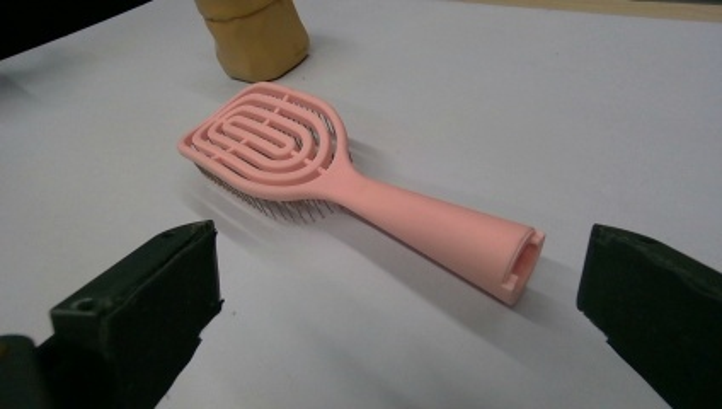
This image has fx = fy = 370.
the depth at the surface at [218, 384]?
Approximately 15.0 cm

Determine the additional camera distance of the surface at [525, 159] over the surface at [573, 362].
Approximately 7.4 cm

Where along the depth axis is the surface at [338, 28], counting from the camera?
Approximately 39.2 cm

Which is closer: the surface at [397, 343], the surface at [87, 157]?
The surface at [397, 343]

